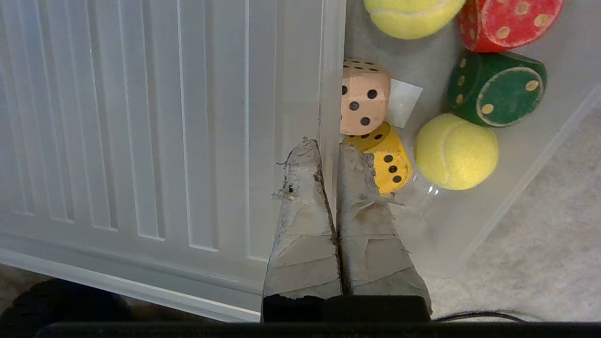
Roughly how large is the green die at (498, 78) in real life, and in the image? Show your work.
True size ≈ 5.4 cm
Endpoints: (485, 127), (506, 52)
Size in pixels = √((506 − 485)² + (127 − 52)²) = 78 px
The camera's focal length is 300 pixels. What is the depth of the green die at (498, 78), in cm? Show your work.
Distance = focal length × true size / size in pixels = 300 × 5.4 / 78 = 20.8 cm
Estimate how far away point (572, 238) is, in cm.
36.2
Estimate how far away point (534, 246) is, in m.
0.37
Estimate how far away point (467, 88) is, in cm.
23.0
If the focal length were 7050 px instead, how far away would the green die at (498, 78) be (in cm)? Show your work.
Distance = focal length × true size / size in pixels = 7050 × 5.4 / 78 = 488.1 cm
